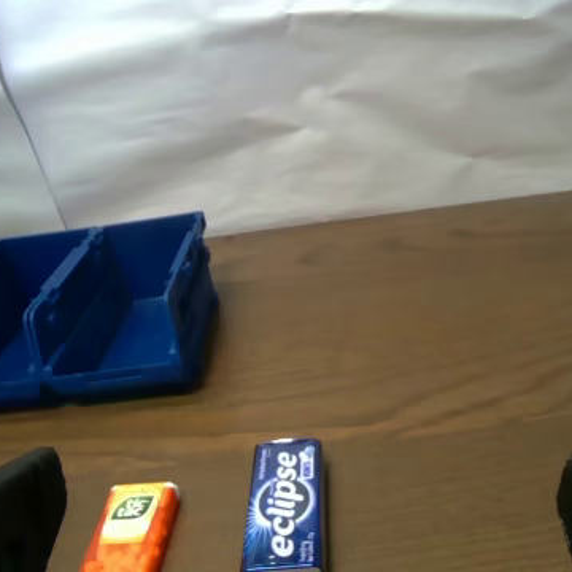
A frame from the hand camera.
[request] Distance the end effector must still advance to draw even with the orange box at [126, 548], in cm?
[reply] 9.4 cm
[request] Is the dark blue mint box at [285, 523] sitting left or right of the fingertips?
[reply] left
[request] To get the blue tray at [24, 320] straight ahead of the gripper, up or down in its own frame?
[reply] down
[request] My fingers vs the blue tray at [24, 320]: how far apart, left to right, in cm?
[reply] 20.1 cm left
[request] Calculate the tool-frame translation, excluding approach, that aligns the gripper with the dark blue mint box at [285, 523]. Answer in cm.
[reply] 1.8 cm left; 14.9 cm down
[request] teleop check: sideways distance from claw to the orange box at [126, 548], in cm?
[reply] 9.9 cm left
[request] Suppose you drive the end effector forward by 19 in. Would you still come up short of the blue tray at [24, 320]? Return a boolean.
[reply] false
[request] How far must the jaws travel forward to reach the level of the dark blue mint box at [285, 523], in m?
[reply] 0.098 m
